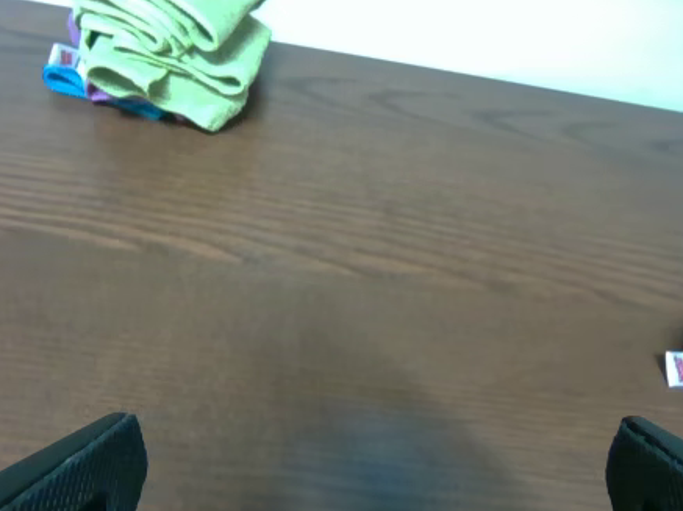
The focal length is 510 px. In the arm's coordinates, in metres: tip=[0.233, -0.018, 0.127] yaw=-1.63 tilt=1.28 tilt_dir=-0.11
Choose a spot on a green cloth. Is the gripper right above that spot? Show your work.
Green cloth: at (175, 39)
Spot straight below the gripper: below the picture
Gap right in the picture ≈ -0.134 m
Gap up in the picture ≈ 0.327 m
Picture right, in the arm's axes = (cos(yaw), sin(yaw)) = (cos(-1.63), sin(-1.63)) = (-0.059, -0.998)
Picture up, in the arm's axes = (-sin(yaw), cos(yaw)) = (0.998, -0.059)
Move = gap right · picture right + gap up · picture up = -0.134 · (-0.059, -0.998) + 0.327 · (0.998, -0.059) = (0.334, 0.114) m
New position = tip + move = (0.233, -0.018) + (0.334, 0.114) = (0.567, 0.096) m
Distance to move = √(0.334² + 0.114²) = 0.353 m
Lined up (within 0.02 m)? 0.353 ≥ 0.02, so no
